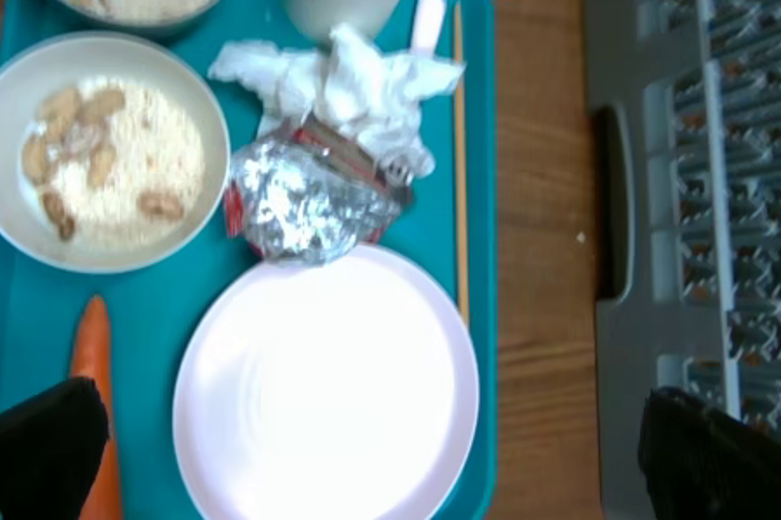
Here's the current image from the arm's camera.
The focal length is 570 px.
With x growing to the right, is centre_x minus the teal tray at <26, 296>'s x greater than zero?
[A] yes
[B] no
[A]

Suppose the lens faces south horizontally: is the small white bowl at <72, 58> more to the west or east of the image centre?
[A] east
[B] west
[A]

